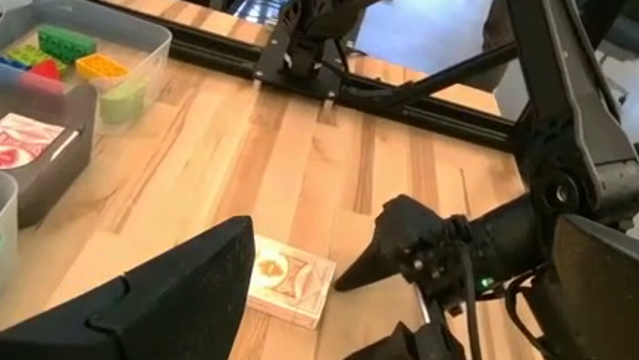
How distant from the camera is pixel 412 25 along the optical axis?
3106mm

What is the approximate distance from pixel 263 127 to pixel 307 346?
309 mm

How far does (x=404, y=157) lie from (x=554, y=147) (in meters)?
0.346

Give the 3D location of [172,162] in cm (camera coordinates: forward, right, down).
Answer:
(55.4, -16.3, -2.1)

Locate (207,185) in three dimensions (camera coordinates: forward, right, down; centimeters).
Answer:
(53.9, -12.1, 0.6)

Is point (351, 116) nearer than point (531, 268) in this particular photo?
No

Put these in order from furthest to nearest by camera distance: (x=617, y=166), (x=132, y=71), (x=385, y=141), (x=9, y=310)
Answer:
(x=385, y=141) > (x=132, y=71) > (x=9, y=310) > (x=617, y=166)

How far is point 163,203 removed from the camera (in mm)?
506

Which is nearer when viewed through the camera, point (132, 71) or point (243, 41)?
point (132, 71)

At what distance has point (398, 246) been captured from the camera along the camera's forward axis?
361mm

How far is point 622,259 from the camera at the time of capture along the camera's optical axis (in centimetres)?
7.9

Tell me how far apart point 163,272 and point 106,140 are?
525 mm

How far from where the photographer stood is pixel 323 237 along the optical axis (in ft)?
1.711

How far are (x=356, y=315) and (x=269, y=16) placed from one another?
7.417 feet

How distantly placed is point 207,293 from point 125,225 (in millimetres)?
425

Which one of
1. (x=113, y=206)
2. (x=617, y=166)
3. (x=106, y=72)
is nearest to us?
(x=617, y=166)

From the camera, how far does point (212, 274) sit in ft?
0.283

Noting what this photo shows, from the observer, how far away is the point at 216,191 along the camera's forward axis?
534 millimetres

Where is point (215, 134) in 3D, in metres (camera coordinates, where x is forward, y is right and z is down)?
(0.605, -0.128, -0.057)

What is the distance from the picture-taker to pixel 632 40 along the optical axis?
271.2cm

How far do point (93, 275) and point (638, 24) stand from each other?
335.9 centimetres

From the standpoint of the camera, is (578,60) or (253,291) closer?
(578,60)

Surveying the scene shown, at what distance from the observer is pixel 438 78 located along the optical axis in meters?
0.676
